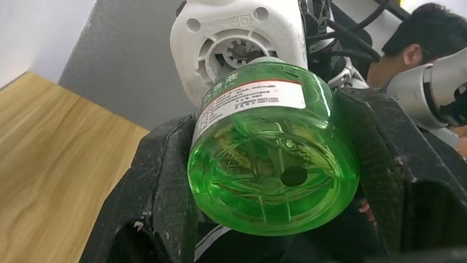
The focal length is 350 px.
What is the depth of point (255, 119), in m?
0.084
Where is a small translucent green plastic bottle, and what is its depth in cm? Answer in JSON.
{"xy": [272, 169], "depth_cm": 9.1}
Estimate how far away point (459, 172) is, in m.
0.063
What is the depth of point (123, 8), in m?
0.576
